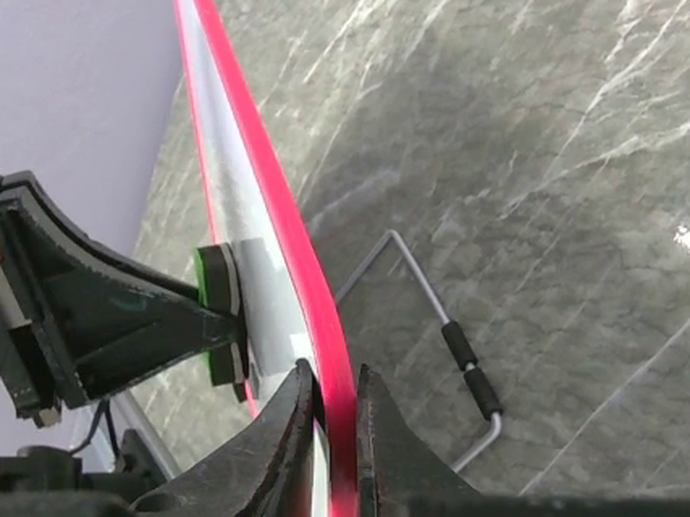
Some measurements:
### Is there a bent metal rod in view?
Yes, a bent metal rod lies on the surface.

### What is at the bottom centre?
Dark gripper fingers

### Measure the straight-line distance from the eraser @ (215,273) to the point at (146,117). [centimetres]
55.6

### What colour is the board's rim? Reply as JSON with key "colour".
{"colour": "pink"}

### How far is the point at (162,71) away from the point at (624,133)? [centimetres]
64.6

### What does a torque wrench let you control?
How tightly a bolt is turned

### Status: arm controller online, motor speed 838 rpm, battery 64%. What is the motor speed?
The motor speed is 838 rpm.

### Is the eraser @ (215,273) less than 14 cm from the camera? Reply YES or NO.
NO.

